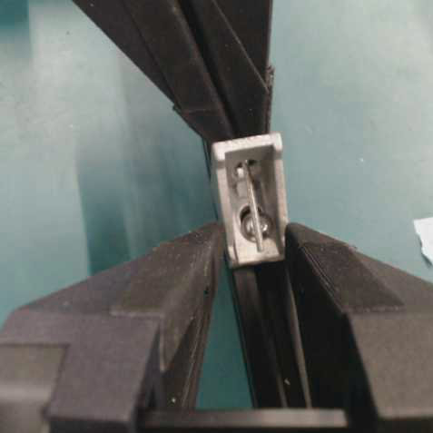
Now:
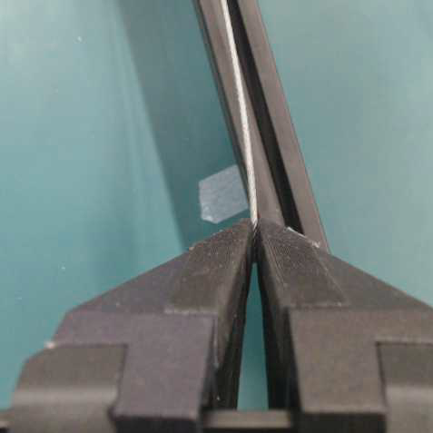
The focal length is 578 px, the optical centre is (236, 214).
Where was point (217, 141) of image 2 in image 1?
out of view
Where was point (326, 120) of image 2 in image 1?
out of view
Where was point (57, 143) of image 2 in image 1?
out of view
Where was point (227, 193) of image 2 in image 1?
out of view
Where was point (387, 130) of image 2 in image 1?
out of view
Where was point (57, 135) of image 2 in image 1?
out of view
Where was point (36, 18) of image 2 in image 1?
out of view
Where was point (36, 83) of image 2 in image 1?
out of view
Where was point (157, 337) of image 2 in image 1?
moved
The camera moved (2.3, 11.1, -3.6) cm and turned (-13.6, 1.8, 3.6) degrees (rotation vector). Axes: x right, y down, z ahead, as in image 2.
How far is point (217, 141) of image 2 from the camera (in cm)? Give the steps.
Same point in image 1: out of view, so can't triangulate
Depth by eye ≈ 22.7 cm
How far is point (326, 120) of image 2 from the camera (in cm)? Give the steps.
Same point in image 1: out of view, so can't triangulate
Depth by eye ≈ 23.2 cm
